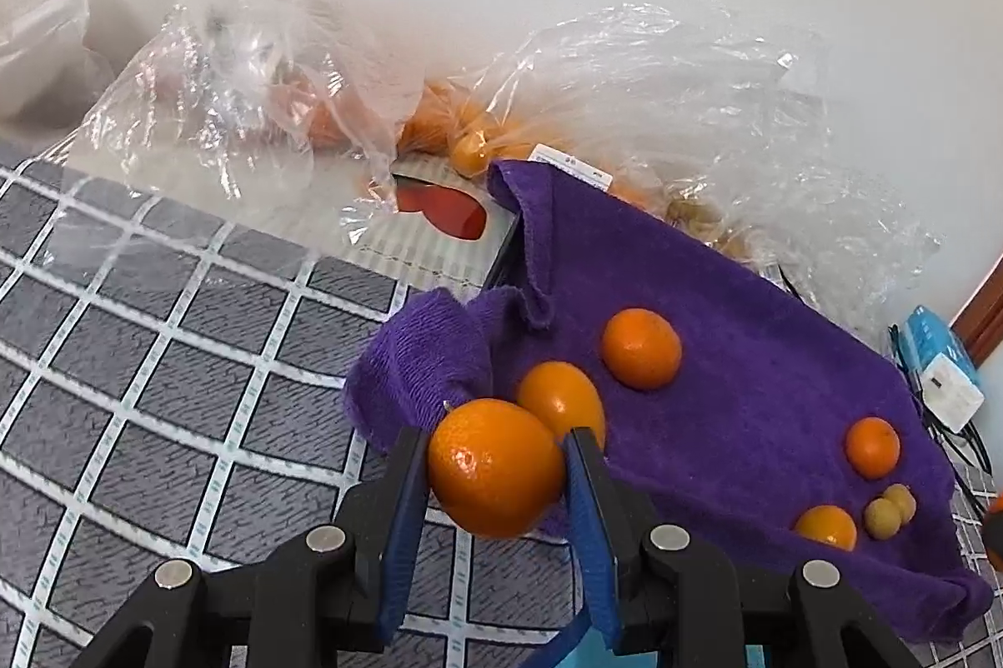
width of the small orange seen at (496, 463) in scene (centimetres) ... 3.0
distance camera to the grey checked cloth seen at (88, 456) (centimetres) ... 12.2
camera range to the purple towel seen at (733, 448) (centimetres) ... 23.3
